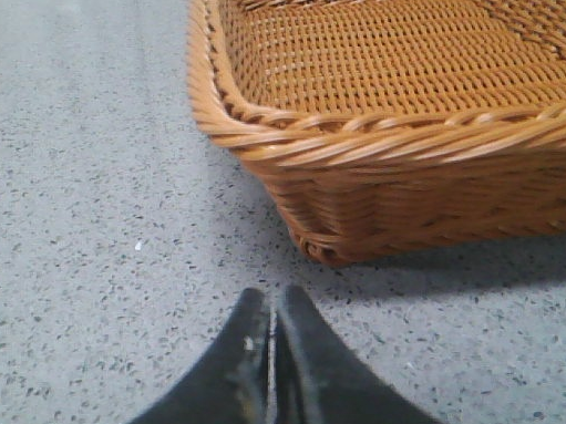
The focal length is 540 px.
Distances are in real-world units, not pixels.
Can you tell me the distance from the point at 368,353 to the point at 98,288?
0.095 meters

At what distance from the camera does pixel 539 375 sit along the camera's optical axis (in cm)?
16.1

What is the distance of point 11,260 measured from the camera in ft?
0.664

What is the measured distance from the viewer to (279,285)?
190 millimetres

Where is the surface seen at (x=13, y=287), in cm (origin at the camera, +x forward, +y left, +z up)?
(19.1, 9.4, -2.6)

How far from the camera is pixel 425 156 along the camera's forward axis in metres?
0.137

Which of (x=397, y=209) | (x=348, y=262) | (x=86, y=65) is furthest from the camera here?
(x=86, y=65)

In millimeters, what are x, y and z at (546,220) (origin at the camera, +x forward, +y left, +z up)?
(194, -92, -3)

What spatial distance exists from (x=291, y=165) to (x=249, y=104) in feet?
0.075

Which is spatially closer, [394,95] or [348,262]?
[348,262]

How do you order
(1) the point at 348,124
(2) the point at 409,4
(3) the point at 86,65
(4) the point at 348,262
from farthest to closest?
(2) the point at 409,4 → (3) the point at 86,65 → (4) the point at 348,262 → (1) the point at 348,124

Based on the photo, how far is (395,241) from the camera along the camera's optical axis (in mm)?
186

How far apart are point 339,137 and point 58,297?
115mm

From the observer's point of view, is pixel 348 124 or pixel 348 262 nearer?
pixel 348 124

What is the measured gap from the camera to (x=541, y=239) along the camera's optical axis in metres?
0.207

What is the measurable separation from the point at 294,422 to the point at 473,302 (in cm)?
12.2

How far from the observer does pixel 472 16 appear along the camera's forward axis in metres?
0.382

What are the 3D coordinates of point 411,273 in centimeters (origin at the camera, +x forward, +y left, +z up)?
(19.4, -4.5, -2.2)

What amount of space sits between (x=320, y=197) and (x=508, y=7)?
11.31 inches

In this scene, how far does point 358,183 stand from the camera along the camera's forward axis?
0.145 meters

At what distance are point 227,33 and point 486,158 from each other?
0.495 feet

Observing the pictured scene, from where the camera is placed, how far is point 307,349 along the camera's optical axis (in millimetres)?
83
